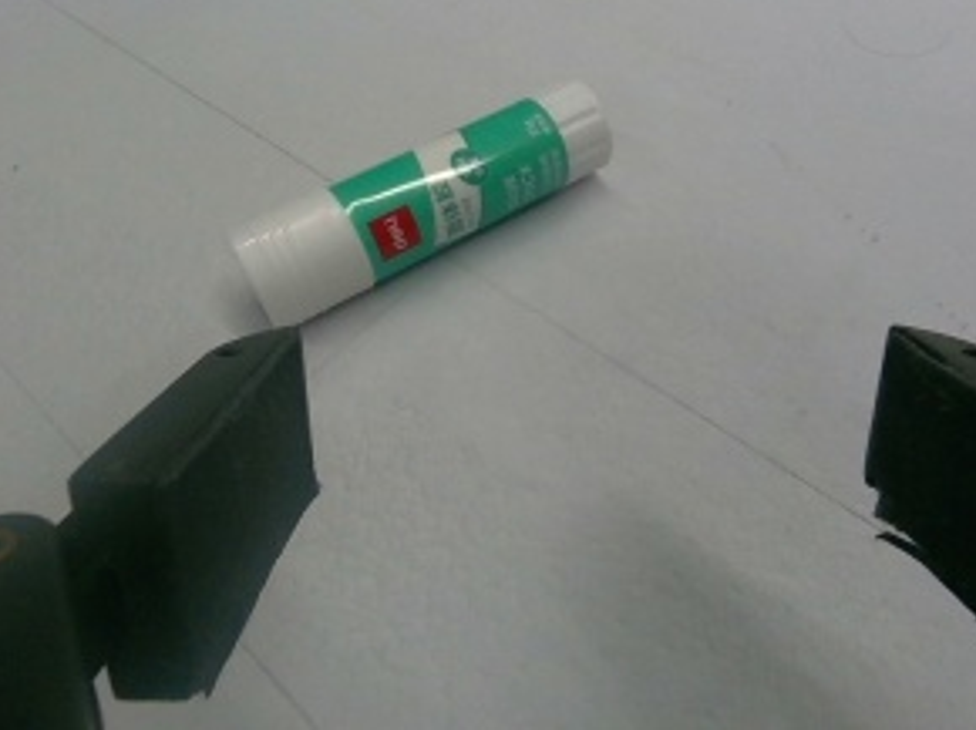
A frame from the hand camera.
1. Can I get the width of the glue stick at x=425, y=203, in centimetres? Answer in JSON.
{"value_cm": 2.4}
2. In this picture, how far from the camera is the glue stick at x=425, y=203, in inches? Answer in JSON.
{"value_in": 6.8}
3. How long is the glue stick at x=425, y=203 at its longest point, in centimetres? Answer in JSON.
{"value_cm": 9.4}
